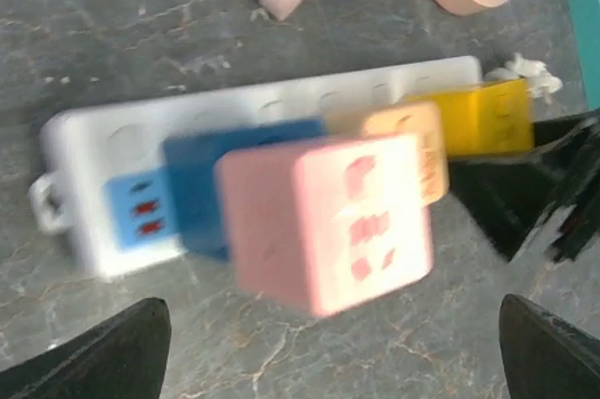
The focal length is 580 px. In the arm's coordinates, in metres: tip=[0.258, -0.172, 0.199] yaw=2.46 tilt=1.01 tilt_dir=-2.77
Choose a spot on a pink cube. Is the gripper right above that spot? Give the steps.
Pink cube: pixel (331, 224)
Where the gripper would land: (129, 265)
Error right in the picture ≈ 0.029 m
Error up in the picture ≈ 0.021 m
Picture right, in the arm's axes = (cos(yaw), sin(yaw)) = (cos(2.46), sin(2.46)) = (-0.777, 0.630)
Picture up, in the arm's axes = (-sin(yaw), cos(yaw)) = (-0.630, -0.777)
Move = error right × picture right + error up × picture up = 0.029 × (-0.777, 0.630) + 0.021 × (-0.630, -0.777) = (-0.036, 0.002) m
New position = tip + move = (0.258, -0.172) + (-0.036, 0.002) = (0.222, -0.170) m
Distance to move = √((-0.036)² + 0.002²) = 0.036 m
Lined up (within 0.02 m)? 0.036 ≥ 0.02, so no
